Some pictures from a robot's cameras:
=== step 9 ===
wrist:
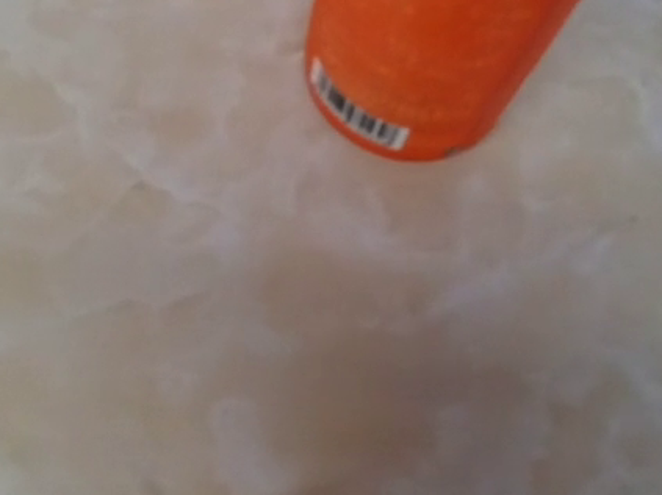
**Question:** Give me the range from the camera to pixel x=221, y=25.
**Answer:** 200 mm

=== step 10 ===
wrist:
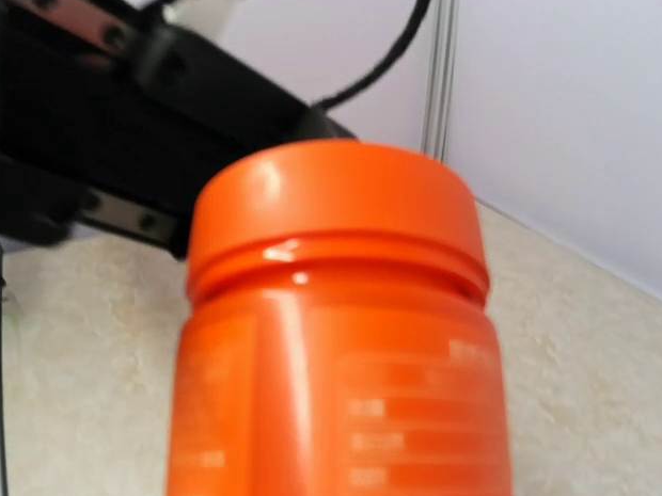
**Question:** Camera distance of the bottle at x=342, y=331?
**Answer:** 62 mm

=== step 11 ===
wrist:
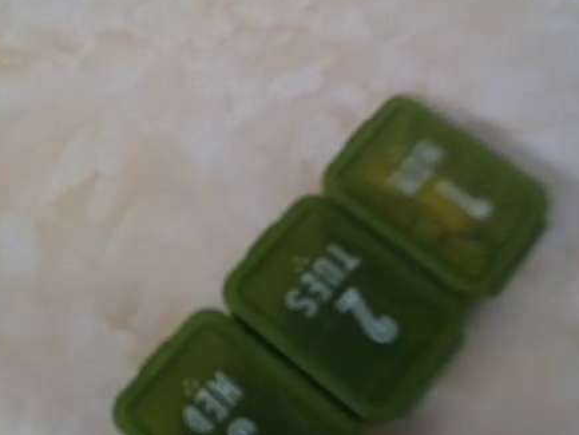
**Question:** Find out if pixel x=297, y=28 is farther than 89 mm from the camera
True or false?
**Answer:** true

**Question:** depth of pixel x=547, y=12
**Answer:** 175 mm

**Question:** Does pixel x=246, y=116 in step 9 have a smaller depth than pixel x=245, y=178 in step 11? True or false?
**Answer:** false

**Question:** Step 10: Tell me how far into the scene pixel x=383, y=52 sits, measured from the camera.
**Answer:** 870 mm

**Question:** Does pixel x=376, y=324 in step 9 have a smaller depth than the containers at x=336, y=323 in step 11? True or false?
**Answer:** false

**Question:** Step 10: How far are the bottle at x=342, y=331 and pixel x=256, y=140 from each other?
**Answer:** 103 mm

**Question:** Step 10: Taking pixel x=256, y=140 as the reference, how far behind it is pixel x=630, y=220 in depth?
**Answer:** 520 mm

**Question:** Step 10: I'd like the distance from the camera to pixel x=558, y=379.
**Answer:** 483 mm

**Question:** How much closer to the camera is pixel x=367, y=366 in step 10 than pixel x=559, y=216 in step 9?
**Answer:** 134 mm

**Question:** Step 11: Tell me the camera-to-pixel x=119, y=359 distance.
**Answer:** 145 mm

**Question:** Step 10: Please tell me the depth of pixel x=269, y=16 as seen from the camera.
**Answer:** 745 mm

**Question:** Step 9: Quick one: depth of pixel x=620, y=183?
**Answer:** 200 mm

